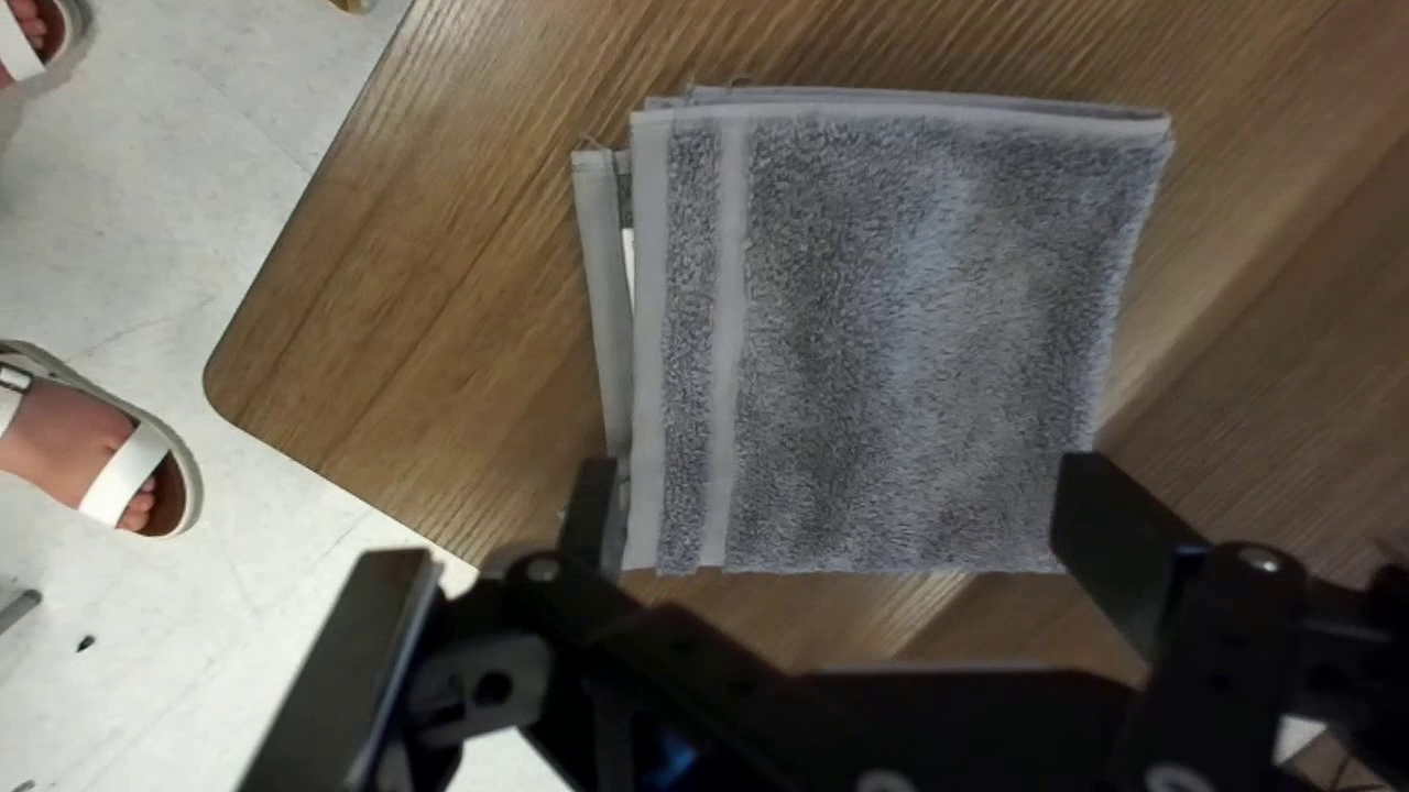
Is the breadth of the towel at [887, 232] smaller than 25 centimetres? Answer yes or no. yes
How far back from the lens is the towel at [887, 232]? approximately 264 millimetres
